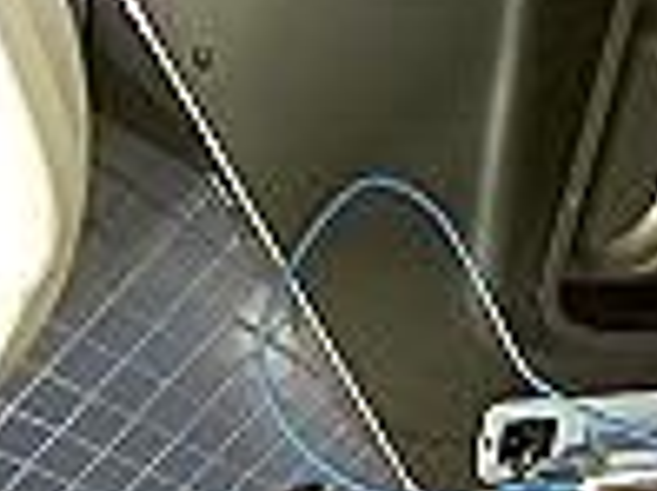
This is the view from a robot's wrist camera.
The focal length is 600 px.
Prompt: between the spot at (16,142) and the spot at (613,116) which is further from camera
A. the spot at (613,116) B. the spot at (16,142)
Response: A

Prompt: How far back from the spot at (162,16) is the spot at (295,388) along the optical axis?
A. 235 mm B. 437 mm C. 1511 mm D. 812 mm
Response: B

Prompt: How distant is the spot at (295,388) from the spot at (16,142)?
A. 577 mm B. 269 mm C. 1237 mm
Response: A

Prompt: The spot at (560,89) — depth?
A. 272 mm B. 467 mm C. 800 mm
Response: A

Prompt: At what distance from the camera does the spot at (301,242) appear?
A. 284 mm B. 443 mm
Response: A

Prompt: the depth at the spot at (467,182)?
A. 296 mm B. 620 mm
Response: A

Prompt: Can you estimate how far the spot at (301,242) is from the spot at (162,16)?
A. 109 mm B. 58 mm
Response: A

